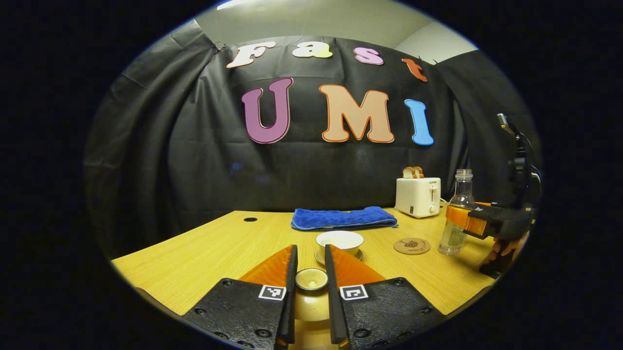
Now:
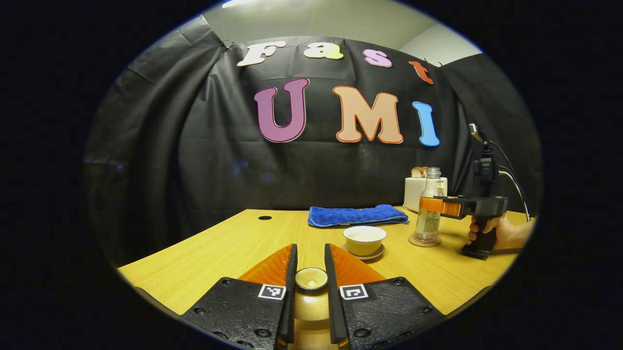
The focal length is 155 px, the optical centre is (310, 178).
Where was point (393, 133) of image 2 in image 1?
[382, 132]
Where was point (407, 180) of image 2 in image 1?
[398, 180]
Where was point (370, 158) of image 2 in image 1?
[358, 158]
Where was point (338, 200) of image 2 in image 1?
[326, 201]
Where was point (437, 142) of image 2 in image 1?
[431, 140]
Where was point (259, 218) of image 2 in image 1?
[244, 219]
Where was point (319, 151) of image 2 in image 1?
[305, 152]
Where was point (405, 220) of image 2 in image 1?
[393, 224]
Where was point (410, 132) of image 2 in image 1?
[401, 131]
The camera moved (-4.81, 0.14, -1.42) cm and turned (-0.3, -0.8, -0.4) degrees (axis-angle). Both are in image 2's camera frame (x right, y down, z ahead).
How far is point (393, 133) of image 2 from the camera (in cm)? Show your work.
Same point in image 1: (382, 132)
Lens distortion: too large to triangulate
Depth ≈ 61.8 cm
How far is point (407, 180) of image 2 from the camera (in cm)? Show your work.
Same point in image 1: (398, 180)
Lens distortion: too large to triangulate
Depth ≈ 61.5 cm
